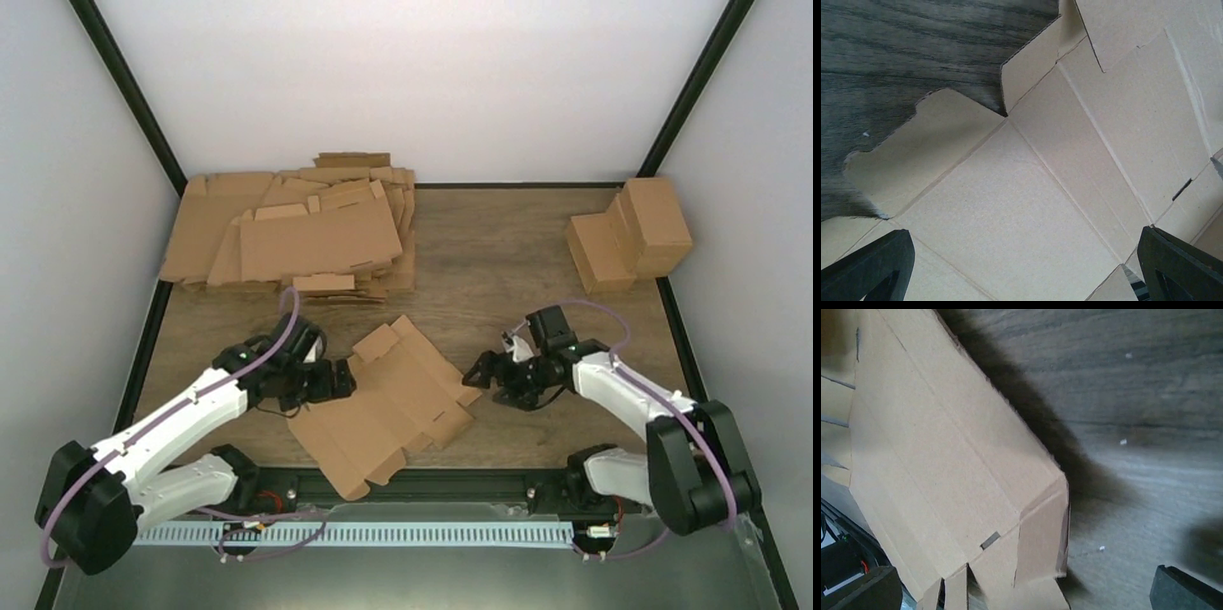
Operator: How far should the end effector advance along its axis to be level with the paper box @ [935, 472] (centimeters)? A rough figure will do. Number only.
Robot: 11
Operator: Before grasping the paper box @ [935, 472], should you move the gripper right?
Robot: No
